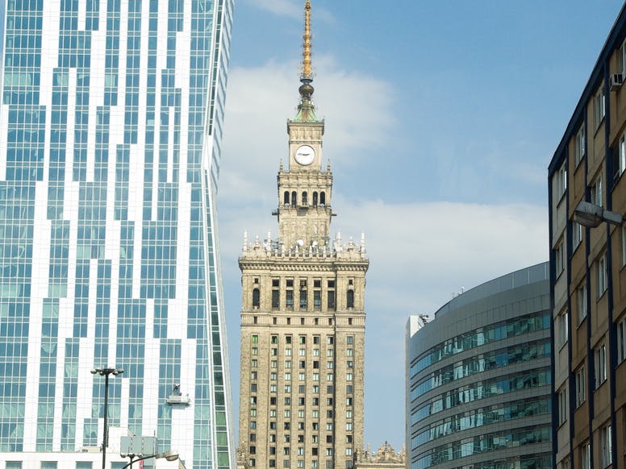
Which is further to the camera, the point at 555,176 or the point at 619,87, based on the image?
the point at 555,176

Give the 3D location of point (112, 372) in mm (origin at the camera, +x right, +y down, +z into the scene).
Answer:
(-8836, 6098, 64273)

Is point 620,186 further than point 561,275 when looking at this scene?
No

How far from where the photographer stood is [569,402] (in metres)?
56.1

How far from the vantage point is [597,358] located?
51.0 meters

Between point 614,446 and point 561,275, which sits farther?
point 561,275

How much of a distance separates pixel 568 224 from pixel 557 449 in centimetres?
991

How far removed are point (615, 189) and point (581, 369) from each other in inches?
355

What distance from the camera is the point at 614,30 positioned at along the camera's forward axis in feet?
161

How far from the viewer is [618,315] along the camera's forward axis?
46607 millimetres

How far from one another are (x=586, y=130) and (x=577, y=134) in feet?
10.7

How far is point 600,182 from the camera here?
168ft

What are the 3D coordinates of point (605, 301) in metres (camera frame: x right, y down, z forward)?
(9.77, 2.25, 49.08)

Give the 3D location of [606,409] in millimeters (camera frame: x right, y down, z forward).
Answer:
(9751, 5836, 48827)

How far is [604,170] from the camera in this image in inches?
1958

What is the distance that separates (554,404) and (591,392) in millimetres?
9796

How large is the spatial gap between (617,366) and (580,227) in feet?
31.8

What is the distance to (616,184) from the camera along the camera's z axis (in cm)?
4805

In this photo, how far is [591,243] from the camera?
51.5 meters

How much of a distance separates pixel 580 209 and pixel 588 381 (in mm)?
23943

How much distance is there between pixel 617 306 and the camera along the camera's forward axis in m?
46.8
